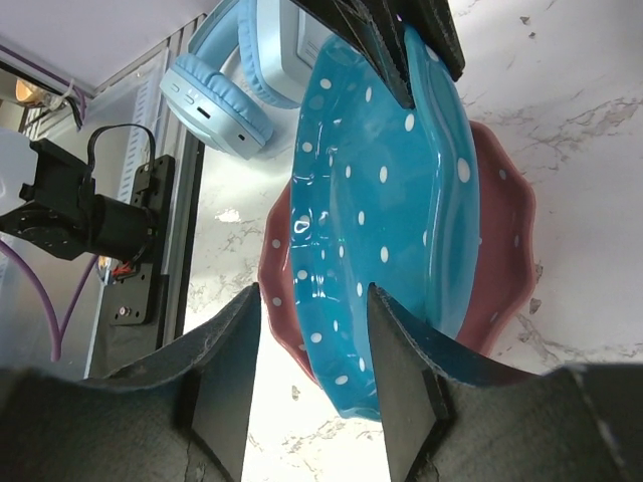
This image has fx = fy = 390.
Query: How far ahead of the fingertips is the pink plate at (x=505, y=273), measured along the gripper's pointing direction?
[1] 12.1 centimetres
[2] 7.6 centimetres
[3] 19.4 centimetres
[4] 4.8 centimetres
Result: 4
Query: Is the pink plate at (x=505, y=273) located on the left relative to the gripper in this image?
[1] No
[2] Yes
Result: 1
